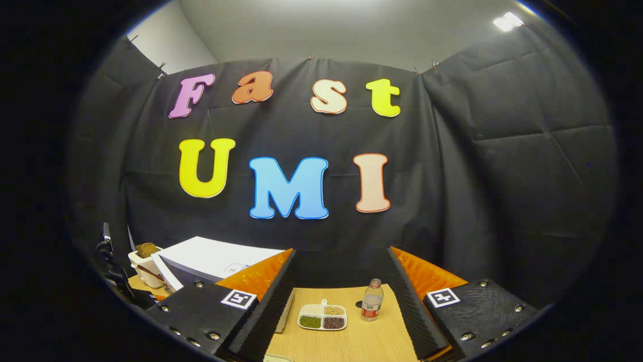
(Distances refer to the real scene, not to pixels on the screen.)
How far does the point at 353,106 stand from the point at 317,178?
1.615 ft

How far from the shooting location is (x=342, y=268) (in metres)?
0.868

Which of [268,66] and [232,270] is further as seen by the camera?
[268,66]

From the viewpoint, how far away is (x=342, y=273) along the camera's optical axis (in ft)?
2.838

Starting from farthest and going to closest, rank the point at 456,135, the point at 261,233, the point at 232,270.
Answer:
the point at 261,233 → the point at 456,135 → the point at 232,270

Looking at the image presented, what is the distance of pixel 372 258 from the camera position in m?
0.873

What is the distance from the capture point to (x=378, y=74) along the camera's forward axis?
38.40 inches

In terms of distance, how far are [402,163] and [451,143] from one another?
293mm

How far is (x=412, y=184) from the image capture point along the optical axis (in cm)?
88.4

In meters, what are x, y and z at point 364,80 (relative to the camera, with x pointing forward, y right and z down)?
(0.966, 0.250, -0.703)

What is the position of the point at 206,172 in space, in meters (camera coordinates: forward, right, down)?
(0.816, -0.588, -0.040)

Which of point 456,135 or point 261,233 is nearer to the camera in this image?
point 456,135

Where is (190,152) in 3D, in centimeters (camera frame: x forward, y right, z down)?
(77.6, -68.5, -15.8)

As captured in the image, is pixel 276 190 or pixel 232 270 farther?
pixel 276 190

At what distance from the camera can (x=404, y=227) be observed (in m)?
0.882

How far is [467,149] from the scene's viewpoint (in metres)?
0.591

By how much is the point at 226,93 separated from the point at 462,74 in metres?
1.262

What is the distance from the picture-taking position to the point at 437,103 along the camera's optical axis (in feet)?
2.508

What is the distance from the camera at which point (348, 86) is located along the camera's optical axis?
0.954 metres

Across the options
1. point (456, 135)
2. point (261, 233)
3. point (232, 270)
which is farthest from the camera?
point (261, 233)

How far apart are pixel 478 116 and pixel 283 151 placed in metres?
0.915

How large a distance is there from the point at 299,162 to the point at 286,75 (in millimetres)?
604

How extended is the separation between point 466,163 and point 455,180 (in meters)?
0.098
